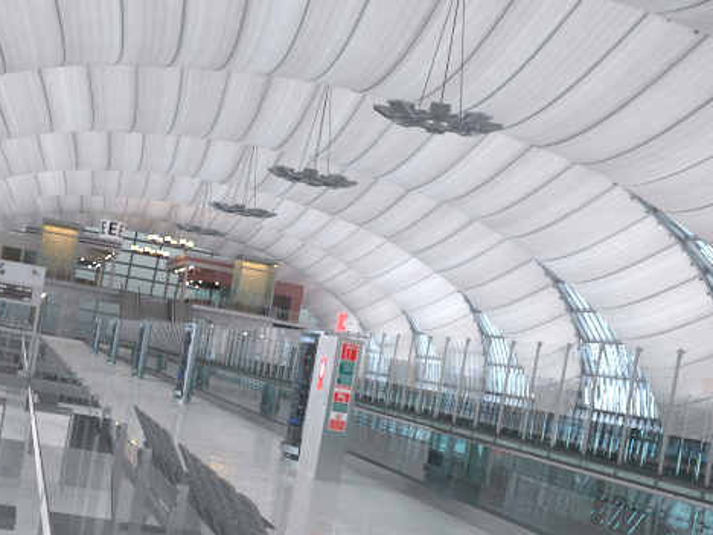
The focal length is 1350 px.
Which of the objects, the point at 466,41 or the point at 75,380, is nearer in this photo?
the point at 75,380

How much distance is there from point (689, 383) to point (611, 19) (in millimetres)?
32192

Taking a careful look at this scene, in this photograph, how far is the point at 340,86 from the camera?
52.1 metres

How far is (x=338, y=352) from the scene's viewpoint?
16.9 meters

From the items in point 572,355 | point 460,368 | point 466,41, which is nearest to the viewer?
point 572,355

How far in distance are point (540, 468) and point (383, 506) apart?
2255 mm

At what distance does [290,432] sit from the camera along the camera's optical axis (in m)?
18.6

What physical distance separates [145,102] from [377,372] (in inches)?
1578

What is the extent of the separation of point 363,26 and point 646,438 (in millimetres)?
32727

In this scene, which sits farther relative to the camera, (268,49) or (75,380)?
(268,49)

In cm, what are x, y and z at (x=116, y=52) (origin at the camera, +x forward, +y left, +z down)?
(4744, 839, -748)

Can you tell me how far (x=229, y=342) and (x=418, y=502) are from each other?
27.9 meters

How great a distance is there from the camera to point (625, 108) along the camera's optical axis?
48.1 meters

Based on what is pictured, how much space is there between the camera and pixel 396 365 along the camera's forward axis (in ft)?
79.5

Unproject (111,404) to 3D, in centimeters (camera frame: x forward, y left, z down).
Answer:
(2574, 471, 264)

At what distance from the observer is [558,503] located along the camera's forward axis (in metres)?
12.6

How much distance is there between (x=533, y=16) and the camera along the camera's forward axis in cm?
4457

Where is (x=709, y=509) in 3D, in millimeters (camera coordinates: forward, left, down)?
(10005, -2602, 1792)

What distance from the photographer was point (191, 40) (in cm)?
4652

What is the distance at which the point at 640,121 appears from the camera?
1912 inches

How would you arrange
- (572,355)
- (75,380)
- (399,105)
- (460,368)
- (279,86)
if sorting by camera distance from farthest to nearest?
(279,86) > (399,105) > (460,368) > (572,355) > (75,380)

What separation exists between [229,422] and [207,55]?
24340 mm

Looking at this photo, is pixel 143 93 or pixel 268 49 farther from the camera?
pixel 143 93
